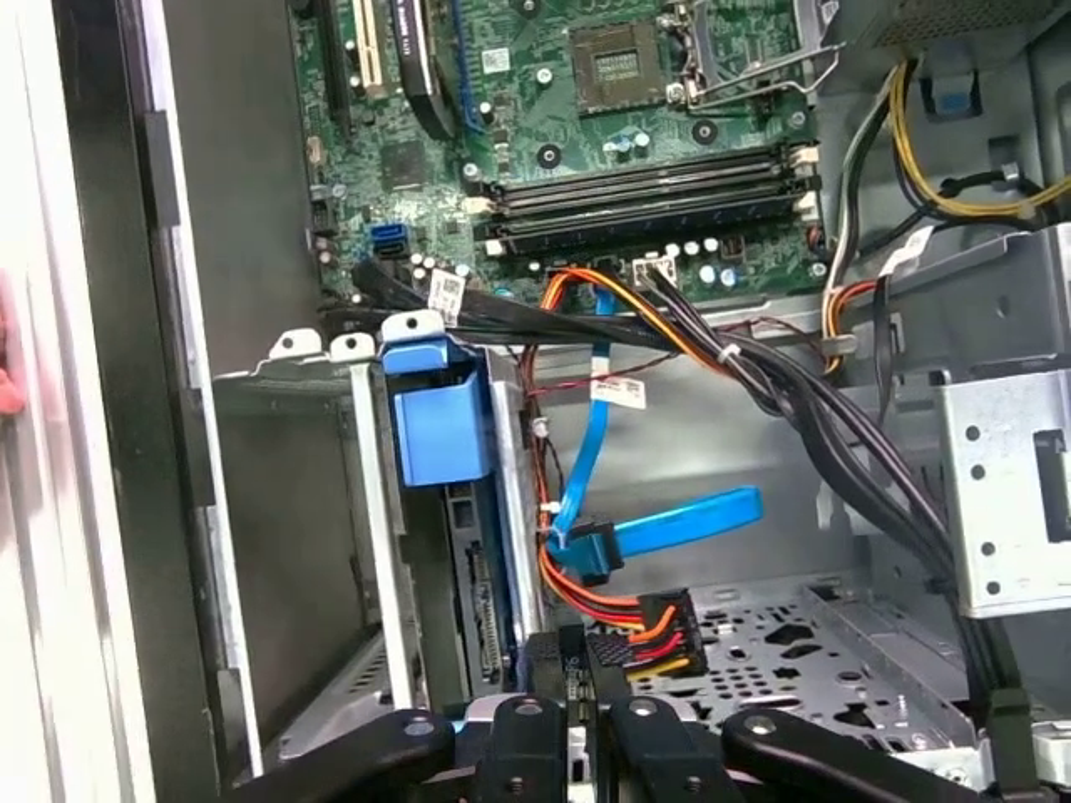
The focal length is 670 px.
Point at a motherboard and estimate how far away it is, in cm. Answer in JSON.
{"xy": [496, 143], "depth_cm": 32.4}
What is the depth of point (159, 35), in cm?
17.9
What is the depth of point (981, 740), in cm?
16.7
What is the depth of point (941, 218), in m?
0.279
